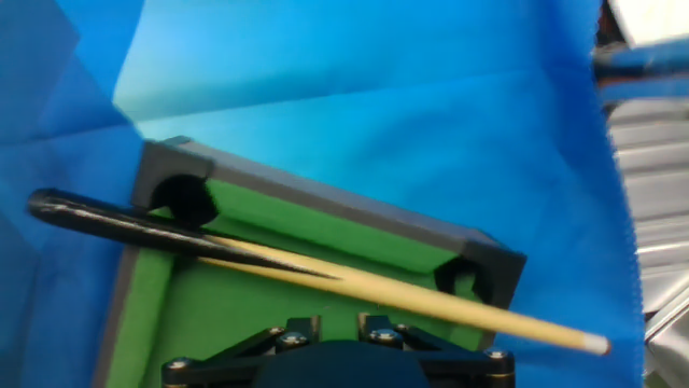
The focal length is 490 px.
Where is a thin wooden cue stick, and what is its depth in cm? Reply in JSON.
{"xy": [355, 283], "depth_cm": 27.9}
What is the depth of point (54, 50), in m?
0.326
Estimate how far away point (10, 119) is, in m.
0.330
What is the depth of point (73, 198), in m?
0.259
